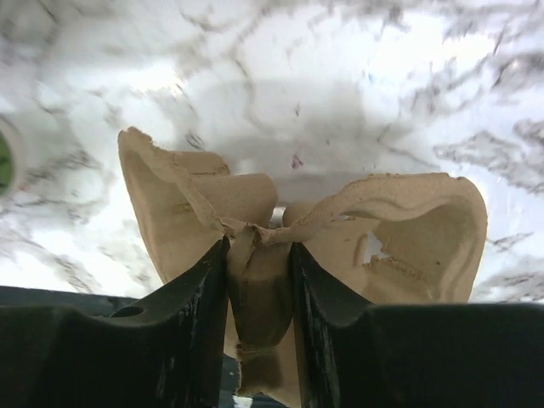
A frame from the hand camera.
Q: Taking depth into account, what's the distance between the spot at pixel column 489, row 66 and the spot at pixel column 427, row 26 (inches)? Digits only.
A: 1.5
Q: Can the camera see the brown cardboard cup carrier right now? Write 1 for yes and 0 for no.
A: 1
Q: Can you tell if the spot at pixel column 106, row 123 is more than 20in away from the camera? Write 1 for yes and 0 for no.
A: 0
